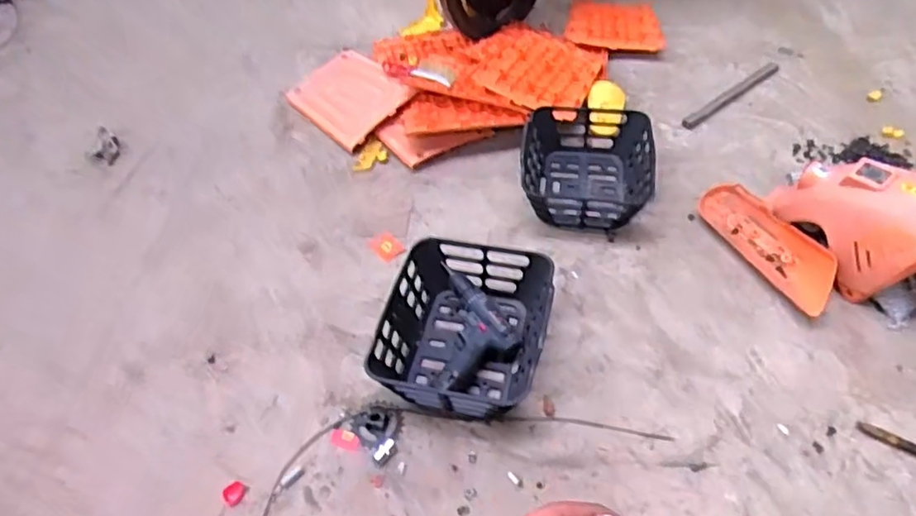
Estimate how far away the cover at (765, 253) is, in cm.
121.0
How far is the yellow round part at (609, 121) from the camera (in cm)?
153.0
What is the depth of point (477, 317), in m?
1.054
